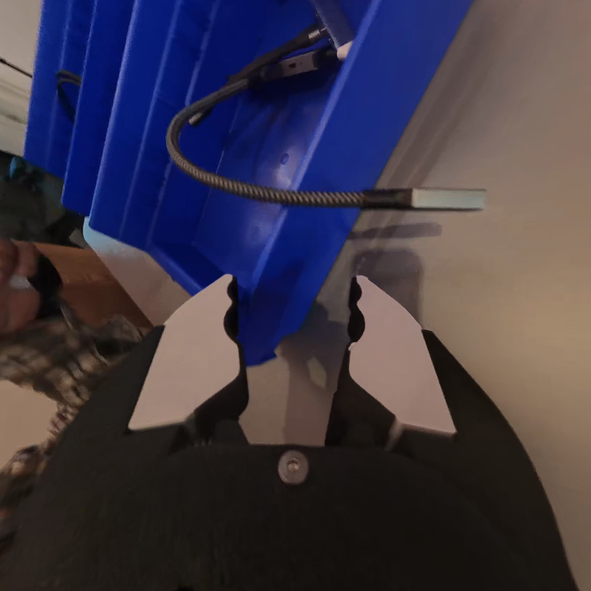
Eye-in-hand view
**Depth estimate for pixel (166, 303), please. Give it in m.**
0.346 m

**Which one is closer up, pixel (11, 88) or pixel (485, 377)?**
Pixel (485, 377)

**Depth reading at pixel (452, 94) (m)?**
0.163 m

**Pixel (432, 180) is how far from the camera (m)?**
0.169 m

**In terms of distance to the camera, which is greater: pixel (8, 166) or pixel (517, 387)?**
Pixel (8, 166)

